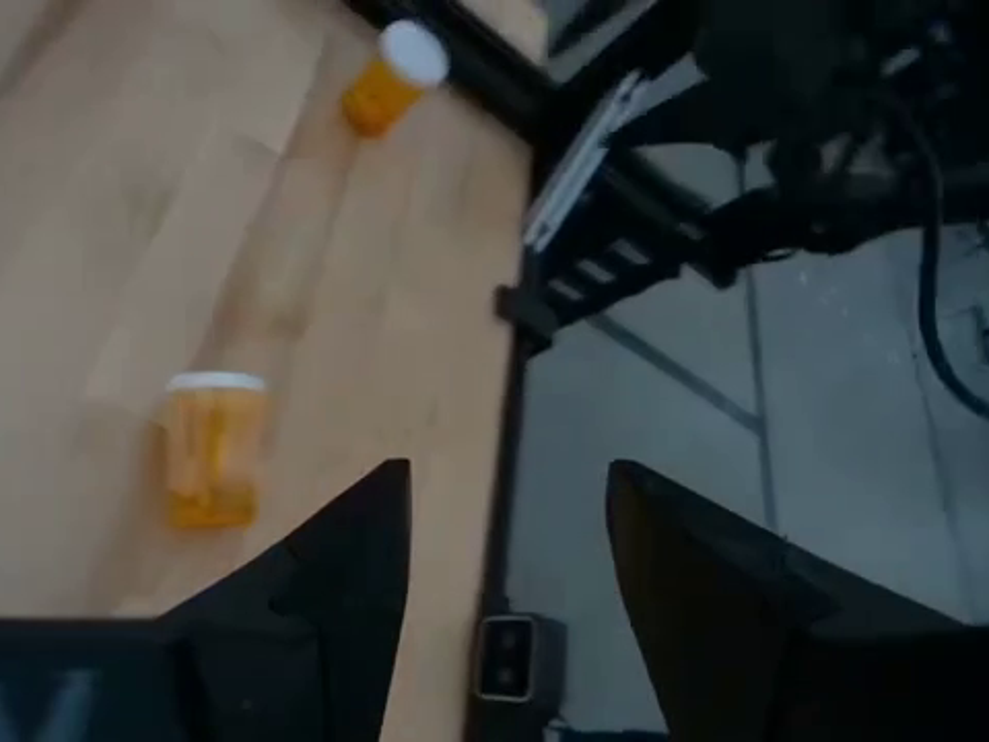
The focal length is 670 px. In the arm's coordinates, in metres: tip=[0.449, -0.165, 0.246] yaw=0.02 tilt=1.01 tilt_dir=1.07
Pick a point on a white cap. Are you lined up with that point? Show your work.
White cap: at (415, 54)
Spot straight below the gripper: (119, 633)
Error right in the image ~ 0.085 m
Error up in the image ~ 0.350 m
Image right, in the arm's axes = (cos(yaw), sin(yaw)) = (cos(0.02), sin(0.02)) = (1.000, 0.020)
Image up, in the arm's axes = (-sin(yaw), cos(yaw)) = (-0.020, 1.000)
Move = error right * image right + error up * image up = 0.085 * (1.000, 0.020) + 0.350 * (-0.020, 1.000) = (0.078, 0.352) m
Target = tip + move = (0.449, -0.165) + (0.078, 0.352) = (0.527, 0.187) m
Distance to move = sqrt(0.078**2 + 0.352**2) = 0.361 m
Lined up (within 0.02 m)? 0.361 >= 0.02, so no
